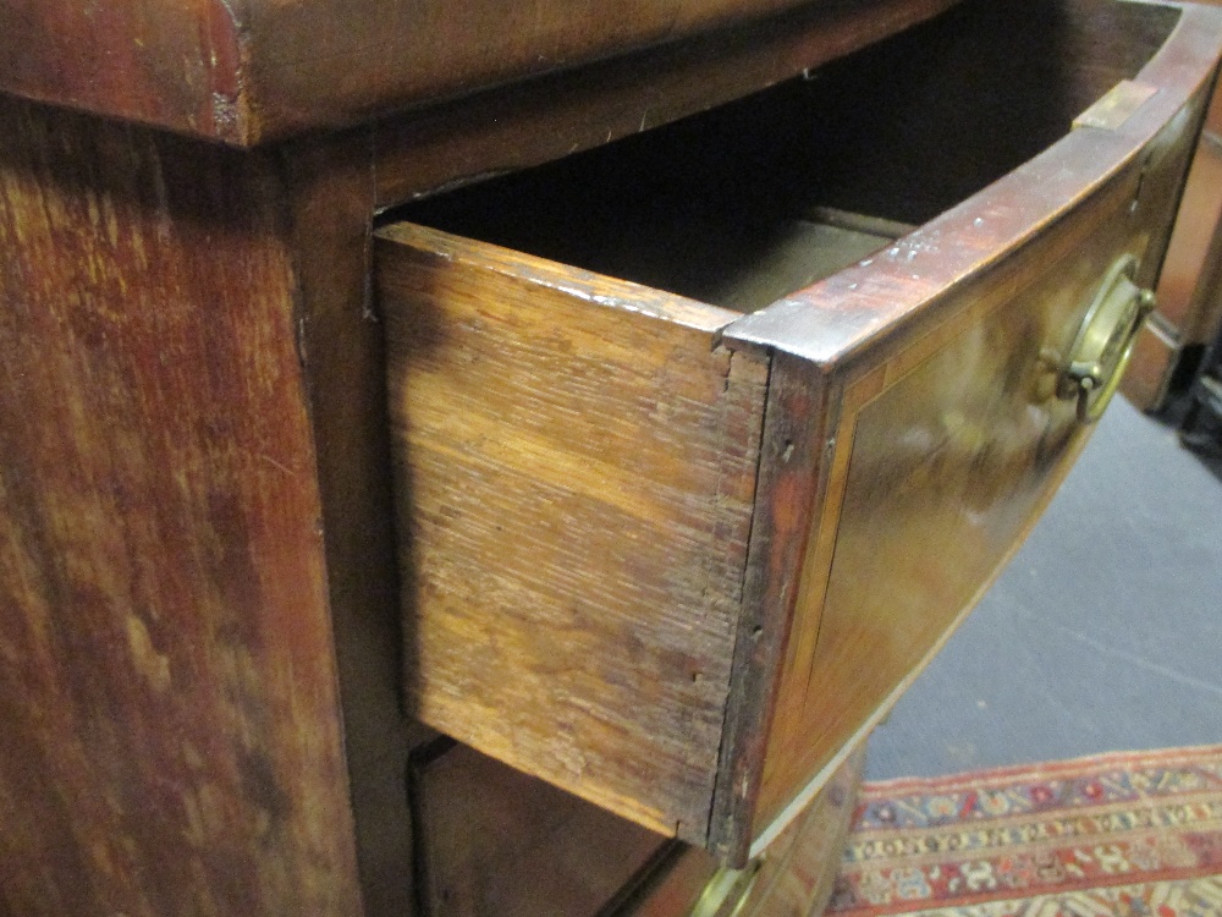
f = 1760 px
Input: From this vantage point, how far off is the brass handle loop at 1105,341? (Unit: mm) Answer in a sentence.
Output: The brass handle loop at 1105,341 has a depth from the camera of 608mm.
